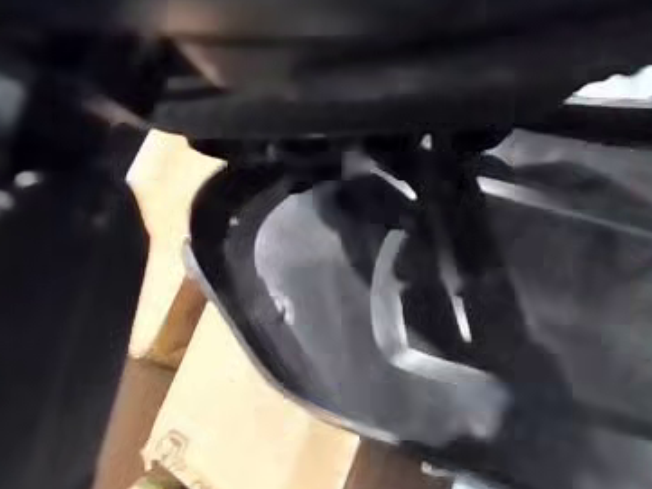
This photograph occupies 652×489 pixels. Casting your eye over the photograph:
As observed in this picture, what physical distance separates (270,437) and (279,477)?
1.9 cm

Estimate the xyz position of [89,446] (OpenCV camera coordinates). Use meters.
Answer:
(-0.029, 0.025, 0.065)

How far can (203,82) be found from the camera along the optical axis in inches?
2.44

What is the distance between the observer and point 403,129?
3.05 inches

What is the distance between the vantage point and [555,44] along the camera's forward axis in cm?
5.6

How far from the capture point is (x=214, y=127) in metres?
0.074

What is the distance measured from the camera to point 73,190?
5.4cm

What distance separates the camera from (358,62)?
0.190 feet

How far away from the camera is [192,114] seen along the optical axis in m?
0.070

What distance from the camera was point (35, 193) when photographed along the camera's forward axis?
0.050 metres

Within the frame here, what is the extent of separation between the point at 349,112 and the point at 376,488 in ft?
0.627

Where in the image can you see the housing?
(573, 329)

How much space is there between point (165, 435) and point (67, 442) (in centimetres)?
25.5

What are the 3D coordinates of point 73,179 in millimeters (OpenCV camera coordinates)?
(-25, -6, 54)

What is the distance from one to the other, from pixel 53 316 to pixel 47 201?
12 mm
